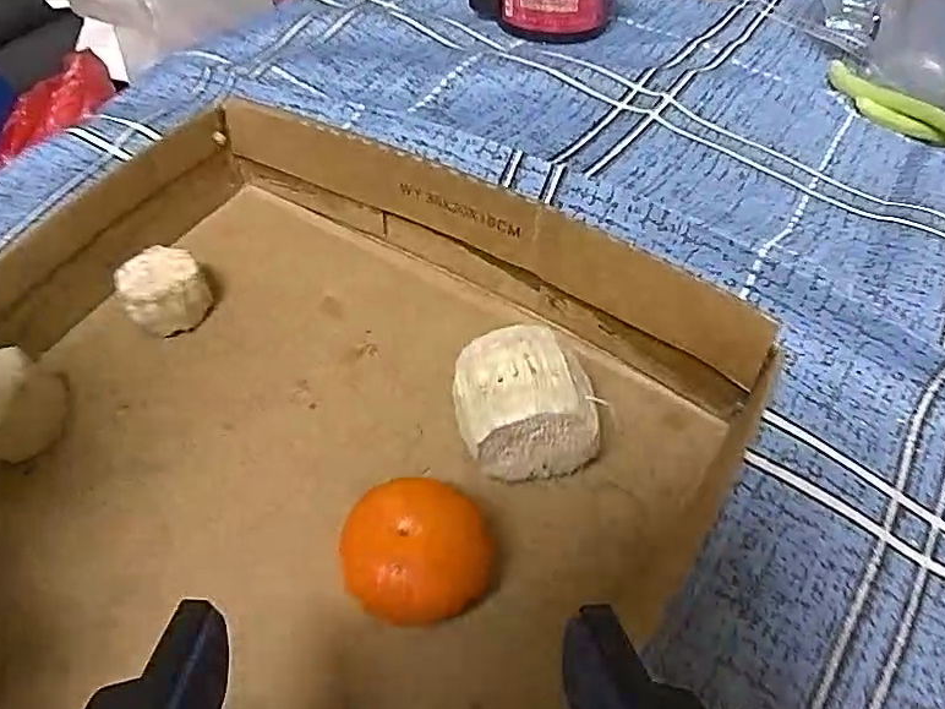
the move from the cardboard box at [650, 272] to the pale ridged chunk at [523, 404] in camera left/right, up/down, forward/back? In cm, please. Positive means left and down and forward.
3.6, 3.4, -1.1
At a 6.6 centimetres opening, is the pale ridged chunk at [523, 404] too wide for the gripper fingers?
No.
